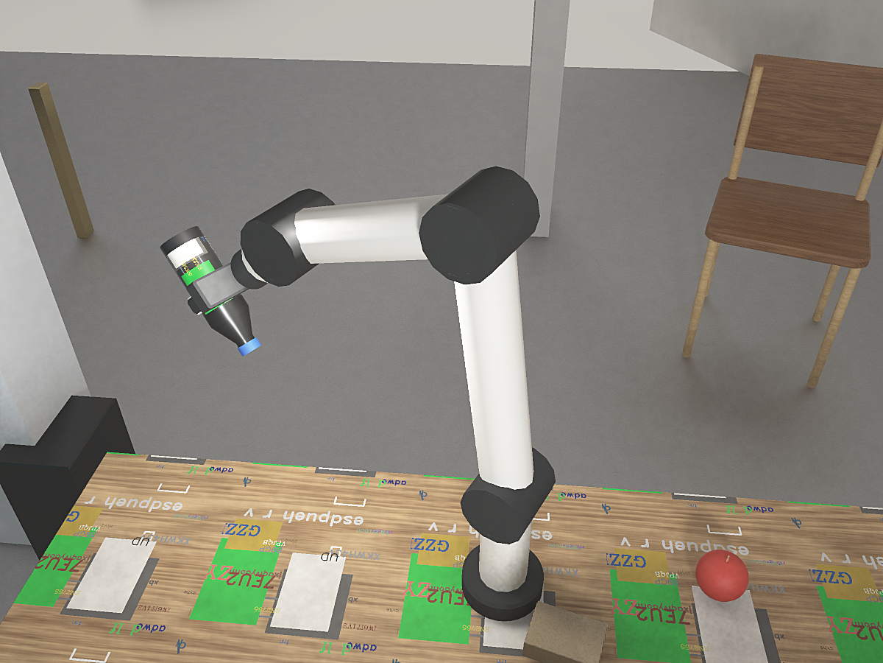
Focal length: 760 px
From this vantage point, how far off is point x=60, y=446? 165.7 centimetres.
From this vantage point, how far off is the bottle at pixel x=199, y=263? 101.5 centimetres.
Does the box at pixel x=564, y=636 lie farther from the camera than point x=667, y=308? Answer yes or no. No.
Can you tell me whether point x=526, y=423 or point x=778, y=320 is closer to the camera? Point x=526, y=423.
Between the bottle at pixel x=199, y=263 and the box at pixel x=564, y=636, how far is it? 67.5 centimetres.
